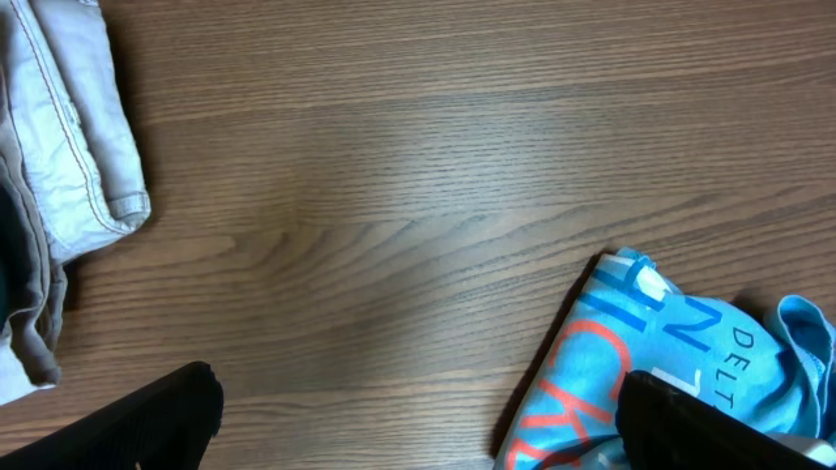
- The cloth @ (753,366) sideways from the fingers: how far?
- right: 22.9 cm
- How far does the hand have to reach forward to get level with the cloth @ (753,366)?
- 14.9 cm
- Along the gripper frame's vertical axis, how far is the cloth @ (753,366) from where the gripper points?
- down: 13.4 cm
